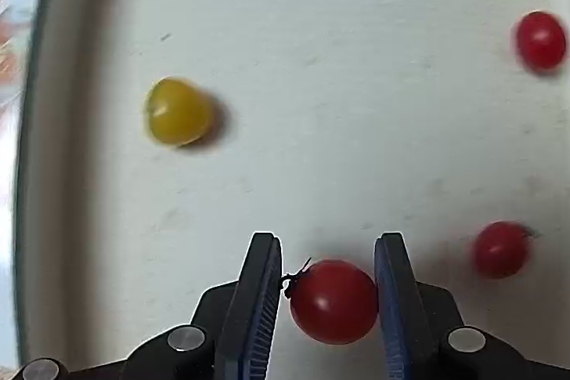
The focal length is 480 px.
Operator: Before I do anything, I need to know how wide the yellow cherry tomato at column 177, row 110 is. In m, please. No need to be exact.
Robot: It measures about 0.02 m.
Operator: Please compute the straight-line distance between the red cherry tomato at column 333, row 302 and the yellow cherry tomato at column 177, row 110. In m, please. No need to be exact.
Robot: They're about 0.08 m apart.
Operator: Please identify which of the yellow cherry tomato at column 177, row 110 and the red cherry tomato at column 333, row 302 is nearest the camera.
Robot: The red cherry tomato, I think.
